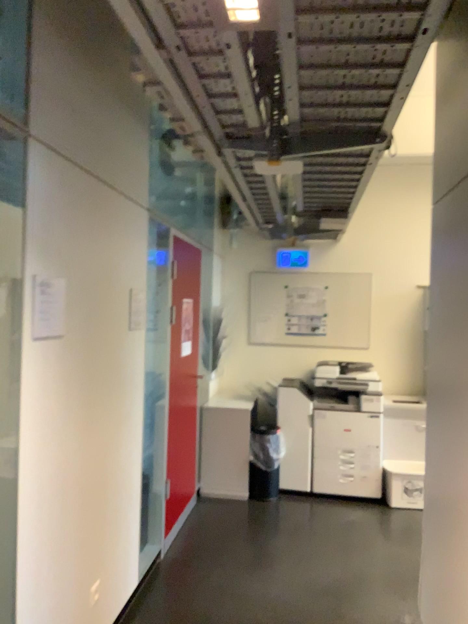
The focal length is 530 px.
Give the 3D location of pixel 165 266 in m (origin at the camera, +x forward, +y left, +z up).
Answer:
(3.36, 0.43, 0.25)

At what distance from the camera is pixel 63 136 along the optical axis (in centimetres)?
192

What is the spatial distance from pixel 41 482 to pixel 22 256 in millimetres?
786

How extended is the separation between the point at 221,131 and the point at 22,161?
0.78m

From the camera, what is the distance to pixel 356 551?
3566 mm

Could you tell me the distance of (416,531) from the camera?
3.91 m

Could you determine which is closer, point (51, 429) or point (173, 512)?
point (51, 429)

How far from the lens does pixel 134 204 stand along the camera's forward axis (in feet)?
9.06

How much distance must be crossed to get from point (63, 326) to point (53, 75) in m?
0.88

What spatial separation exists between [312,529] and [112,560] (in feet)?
6.14

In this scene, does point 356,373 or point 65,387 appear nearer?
point 65,387

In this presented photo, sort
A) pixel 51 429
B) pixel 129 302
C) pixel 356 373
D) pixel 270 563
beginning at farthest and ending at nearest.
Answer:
pixel 356 373
pixel 270 563
pixel 129 302
pixel 51 429

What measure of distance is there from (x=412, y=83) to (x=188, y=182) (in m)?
3.27

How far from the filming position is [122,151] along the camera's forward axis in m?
2.52

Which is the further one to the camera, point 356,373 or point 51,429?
point 356,373

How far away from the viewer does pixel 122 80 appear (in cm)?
250

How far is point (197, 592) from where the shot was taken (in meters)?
3.01

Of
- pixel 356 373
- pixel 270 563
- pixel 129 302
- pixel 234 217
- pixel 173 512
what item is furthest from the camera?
pixel 356 373

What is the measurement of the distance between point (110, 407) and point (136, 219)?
1.00 metres

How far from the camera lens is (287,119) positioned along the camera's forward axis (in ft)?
6.47

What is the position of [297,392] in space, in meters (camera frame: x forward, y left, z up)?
(4.81, -0.59, -0.80)

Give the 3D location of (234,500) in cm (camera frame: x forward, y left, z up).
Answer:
(446, -1, -165)

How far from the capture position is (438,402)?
2.52m
